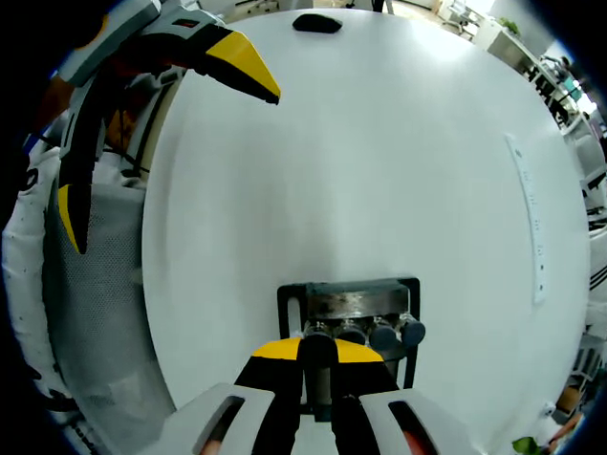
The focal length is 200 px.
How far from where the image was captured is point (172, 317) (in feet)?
0.614

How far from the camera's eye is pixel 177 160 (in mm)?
221

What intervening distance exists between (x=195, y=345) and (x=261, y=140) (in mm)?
245

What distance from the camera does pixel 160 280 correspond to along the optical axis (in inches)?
7.71

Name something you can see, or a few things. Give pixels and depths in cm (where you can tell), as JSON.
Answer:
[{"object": "stopper", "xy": [318, 350]}, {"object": "vise", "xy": [347, 303], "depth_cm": 13.5}]

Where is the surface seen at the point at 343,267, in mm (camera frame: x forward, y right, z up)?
(181, 37, -36)

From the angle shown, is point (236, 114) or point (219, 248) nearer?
point (219, 248)

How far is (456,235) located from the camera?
0.176m

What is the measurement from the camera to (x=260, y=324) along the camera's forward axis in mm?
179

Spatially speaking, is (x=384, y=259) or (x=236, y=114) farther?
(x=236, y=114)

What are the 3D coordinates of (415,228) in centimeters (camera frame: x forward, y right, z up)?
(18.1, 11.2, 0.0)

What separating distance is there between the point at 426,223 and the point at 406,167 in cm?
6.3

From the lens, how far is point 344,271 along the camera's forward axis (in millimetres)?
181

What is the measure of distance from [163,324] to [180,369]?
2.48 inches

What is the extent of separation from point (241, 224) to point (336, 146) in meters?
0.127

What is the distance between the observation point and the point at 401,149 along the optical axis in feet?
0.644

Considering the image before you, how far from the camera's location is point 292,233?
191mm

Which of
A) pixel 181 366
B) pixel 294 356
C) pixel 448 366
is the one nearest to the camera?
pixel 294 356
